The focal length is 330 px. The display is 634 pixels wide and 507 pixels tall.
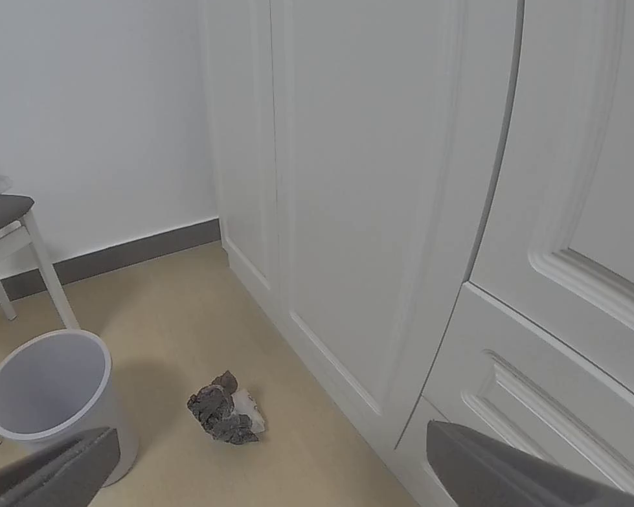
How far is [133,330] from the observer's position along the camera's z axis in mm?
832

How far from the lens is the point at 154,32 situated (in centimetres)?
80.8

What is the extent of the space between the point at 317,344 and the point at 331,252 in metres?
0.230

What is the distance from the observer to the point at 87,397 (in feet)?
1.808

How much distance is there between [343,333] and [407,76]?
0.406 m

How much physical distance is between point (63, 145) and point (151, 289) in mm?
539

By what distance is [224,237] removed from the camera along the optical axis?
101.4 cm

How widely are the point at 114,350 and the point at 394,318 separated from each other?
0.731 meters

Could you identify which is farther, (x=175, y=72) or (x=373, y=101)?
(x=175, y=72)

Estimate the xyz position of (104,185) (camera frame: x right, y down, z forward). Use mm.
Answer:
(-677, -226, 932)

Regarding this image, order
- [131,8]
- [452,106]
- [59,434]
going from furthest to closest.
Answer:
[131,8]
[59,434]
[452,106]

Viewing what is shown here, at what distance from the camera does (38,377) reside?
0.467 meters

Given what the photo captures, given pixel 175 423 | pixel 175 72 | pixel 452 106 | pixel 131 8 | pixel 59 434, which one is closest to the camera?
pixel 452 106

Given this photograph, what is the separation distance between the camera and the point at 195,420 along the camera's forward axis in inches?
24.65

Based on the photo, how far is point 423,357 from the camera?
15.98 inches

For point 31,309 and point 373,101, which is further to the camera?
point 31,309

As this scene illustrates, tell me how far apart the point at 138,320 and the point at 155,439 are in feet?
1.317

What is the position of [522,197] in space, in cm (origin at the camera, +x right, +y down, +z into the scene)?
(16.9, -4.5, 25.5)

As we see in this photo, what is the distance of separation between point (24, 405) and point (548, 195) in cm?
79.7

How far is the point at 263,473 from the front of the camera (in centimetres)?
55.0

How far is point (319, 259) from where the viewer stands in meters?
0.567

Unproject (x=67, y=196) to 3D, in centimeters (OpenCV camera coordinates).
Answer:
(-78.3, -18.9, 87.3)
